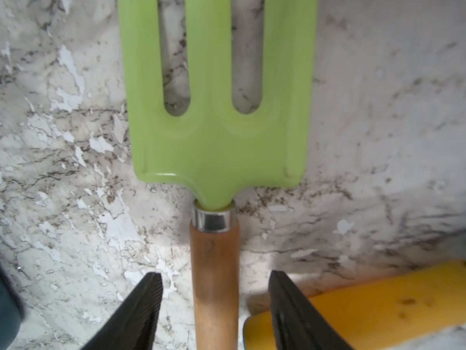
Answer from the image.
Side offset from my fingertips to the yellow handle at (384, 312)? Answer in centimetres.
7 cm right
